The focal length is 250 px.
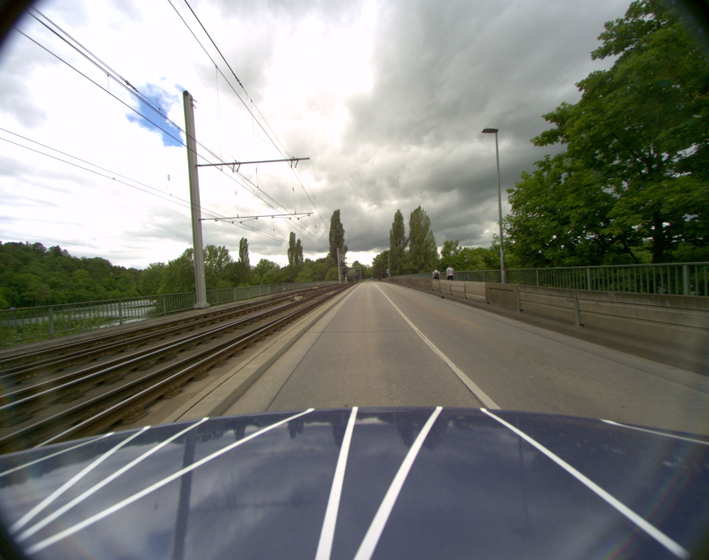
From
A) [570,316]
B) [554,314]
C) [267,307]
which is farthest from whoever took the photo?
[267,307]

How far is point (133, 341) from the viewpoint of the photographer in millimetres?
7809

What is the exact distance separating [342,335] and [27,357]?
8.05 meters

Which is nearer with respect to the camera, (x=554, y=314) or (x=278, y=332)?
(x=554, y=314)

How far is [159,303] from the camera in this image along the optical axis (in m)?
11.4

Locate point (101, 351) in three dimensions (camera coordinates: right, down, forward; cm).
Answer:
(-703, 189, 686)

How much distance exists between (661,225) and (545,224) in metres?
4.03

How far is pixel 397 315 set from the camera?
9.45 m

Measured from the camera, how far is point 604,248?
10072mm

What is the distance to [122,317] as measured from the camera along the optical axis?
9.67 m

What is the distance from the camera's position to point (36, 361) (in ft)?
18.6

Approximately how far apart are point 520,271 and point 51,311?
57.5 feet

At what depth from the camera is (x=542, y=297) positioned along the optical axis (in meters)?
6.48

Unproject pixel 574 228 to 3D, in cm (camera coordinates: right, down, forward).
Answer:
(792, -197, 901)

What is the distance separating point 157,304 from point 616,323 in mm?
15418

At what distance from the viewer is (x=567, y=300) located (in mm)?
5680

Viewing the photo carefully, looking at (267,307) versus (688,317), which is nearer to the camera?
(688,317)

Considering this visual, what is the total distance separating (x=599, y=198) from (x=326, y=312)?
10.5 meters

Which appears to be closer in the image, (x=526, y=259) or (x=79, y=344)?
(x=79, y=344)

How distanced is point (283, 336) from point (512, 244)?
11.6 m

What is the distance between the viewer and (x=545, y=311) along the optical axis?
6472 mm

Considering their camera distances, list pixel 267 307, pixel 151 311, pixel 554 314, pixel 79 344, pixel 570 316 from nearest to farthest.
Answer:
pixel 570 316
pixel 554 314
pixel 79 344
pixel 151 311
pixel 267 307

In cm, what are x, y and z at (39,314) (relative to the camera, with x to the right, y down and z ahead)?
(-925, 93, 728)
